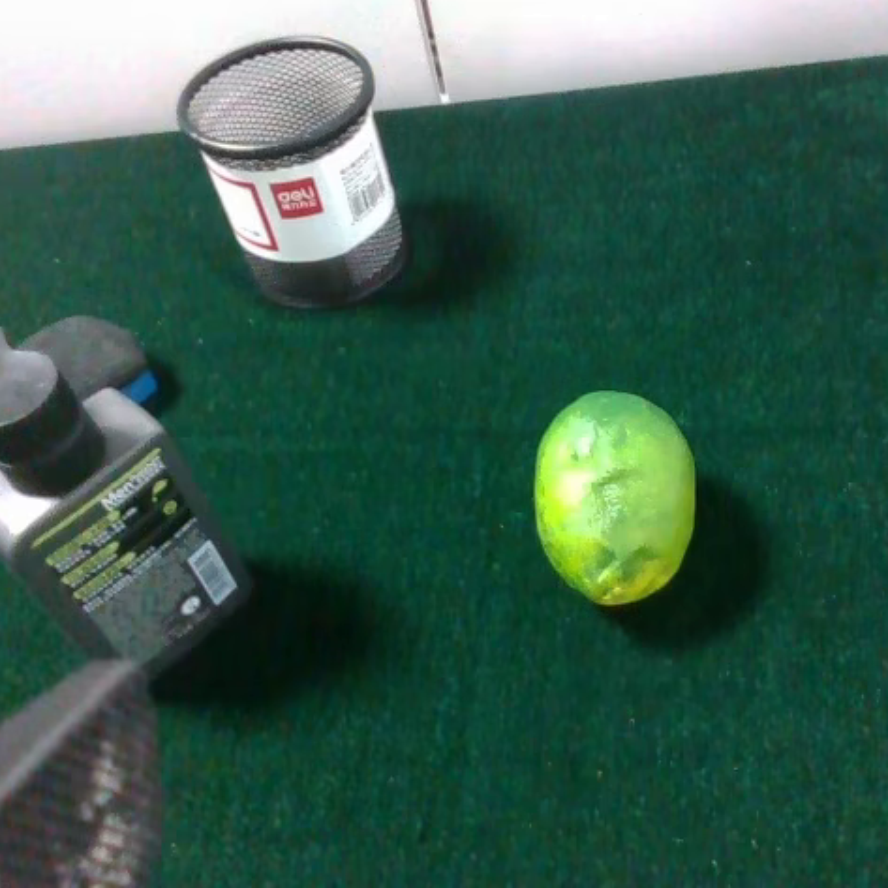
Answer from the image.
Q: How far from the tips of my gripper is the ball? Report lengths in inches.
A: 10.8 in
